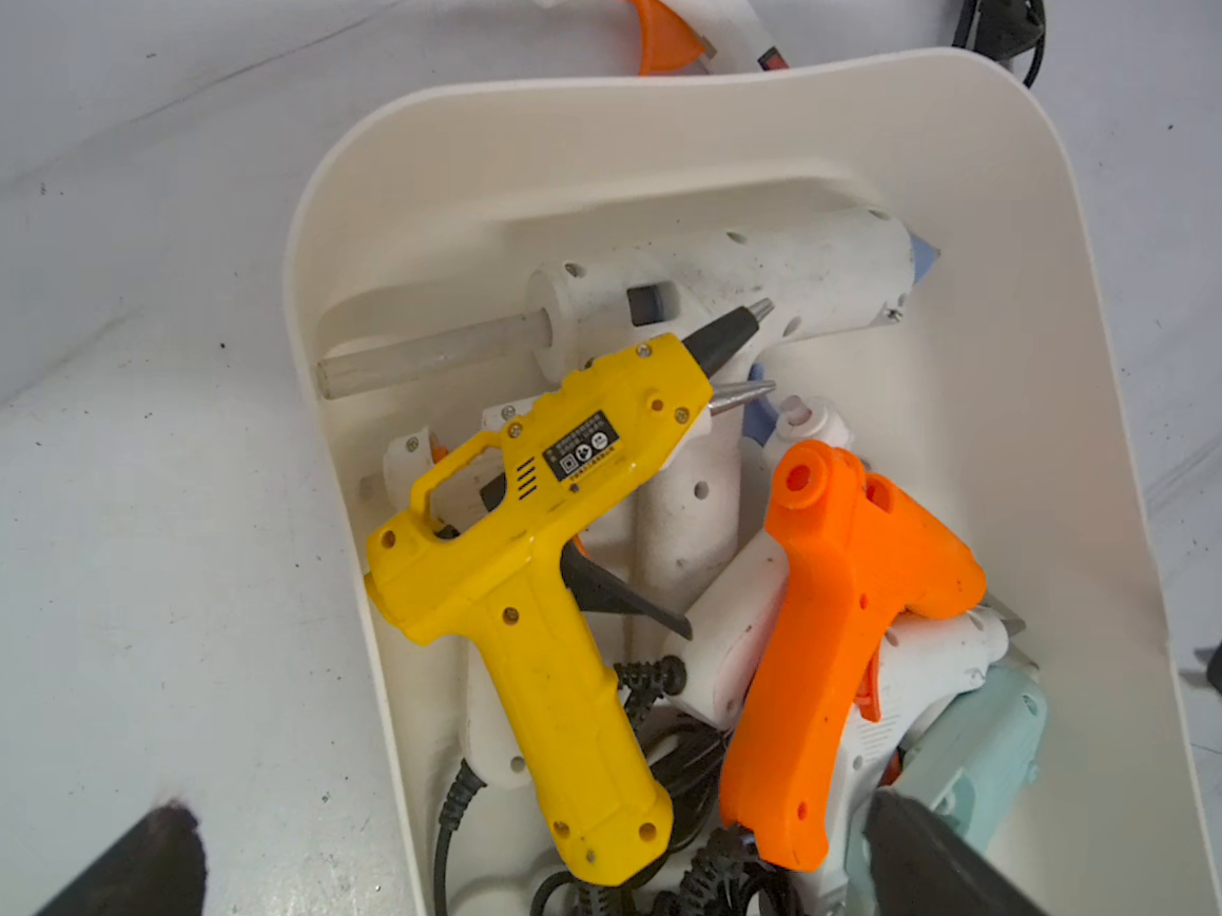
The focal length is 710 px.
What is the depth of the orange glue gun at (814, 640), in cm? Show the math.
Actual size: about 9.9 cm
Edges: (721, 795), (904, 493)
Apparent size = sqrt((904 - 721)^2 + (795 - 493)^2) = 353 px
Distance = focal length * actual size / apparent size = 710 * 9.9 / 353 = 19.9 cm
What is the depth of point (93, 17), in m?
0.218
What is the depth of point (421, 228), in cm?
23.9
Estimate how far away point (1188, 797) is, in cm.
23.2
